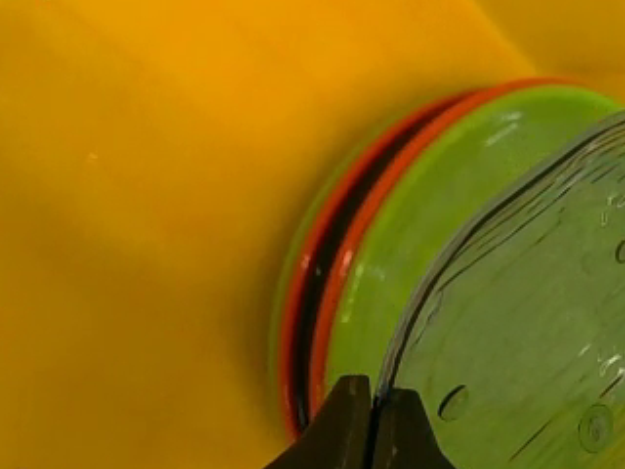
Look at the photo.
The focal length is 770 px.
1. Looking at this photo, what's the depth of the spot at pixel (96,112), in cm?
19.4 centimeters
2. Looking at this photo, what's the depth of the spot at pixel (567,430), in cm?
18.2 centimeters
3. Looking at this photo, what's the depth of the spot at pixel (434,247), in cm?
18.6 centimeters
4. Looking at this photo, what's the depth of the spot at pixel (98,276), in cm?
20.0 centimeters
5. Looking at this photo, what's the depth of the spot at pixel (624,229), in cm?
18.5 centimeters
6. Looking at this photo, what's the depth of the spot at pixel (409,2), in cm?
23.4 centimeters
